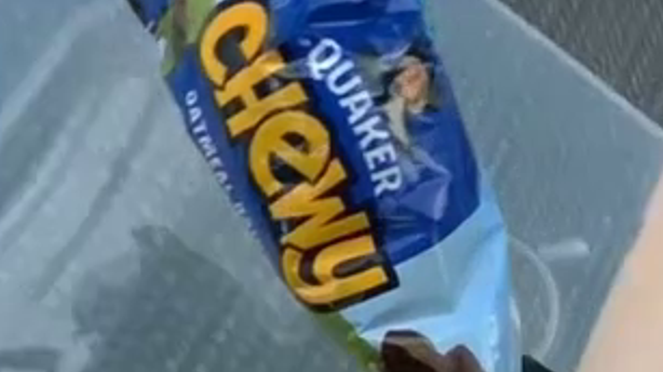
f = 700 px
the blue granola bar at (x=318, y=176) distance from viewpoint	8 cm.
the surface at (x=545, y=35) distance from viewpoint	26 cm.
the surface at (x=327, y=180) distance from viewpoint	8 cm.
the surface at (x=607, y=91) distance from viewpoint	26 cm.
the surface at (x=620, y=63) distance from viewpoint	27 cm.
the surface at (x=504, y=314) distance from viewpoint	8 cm.
